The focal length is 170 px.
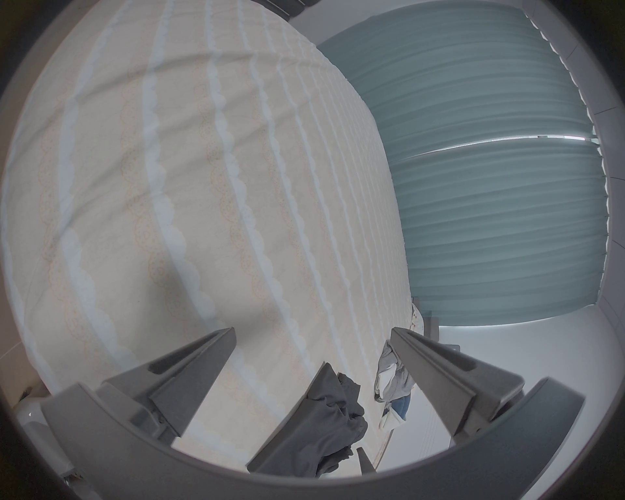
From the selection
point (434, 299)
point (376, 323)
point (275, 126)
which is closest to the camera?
point (275, 126)

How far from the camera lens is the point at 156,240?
99 millimetres

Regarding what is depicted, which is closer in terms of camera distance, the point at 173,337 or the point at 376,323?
the point at 173,337

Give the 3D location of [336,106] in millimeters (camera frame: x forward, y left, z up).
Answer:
(410, -75, 428)

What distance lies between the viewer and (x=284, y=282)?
7.91 inches

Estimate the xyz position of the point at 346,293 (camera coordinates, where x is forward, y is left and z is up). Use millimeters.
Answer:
(322, -68, -85)

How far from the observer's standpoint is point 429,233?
130.8cm

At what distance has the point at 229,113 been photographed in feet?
0.487

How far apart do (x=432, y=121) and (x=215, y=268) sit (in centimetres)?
172.8

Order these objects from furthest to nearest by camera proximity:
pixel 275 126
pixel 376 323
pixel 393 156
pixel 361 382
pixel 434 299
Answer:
pixel 434 299
pixel 393 156
pixel 376 323
pixel 361 382
pixel 275 126

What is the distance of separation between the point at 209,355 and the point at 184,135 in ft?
0.573

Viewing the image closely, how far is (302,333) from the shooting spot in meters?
0.215

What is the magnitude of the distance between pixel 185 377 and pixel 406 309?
122.8 cm

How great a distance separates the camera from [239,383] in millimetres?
134

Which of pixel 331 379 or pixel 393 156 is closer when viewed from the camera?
pixel 331 379

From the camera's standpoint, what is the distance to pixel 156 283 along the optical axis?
0.096 metres

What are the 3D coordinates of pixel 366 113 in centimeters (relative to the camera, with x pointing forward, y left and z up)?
(80.8, -32.8, 81.3)

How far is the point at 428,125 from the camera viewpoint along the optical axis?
39.79 inches

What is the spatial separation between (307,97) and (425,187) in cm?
135.5

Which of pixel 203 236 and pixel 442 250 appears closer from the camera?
pixel 203 236

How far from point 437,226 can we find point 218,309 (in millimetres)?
1639

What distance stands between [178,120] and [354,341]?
0.451 meters

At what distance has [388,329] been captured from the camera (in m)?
0.587
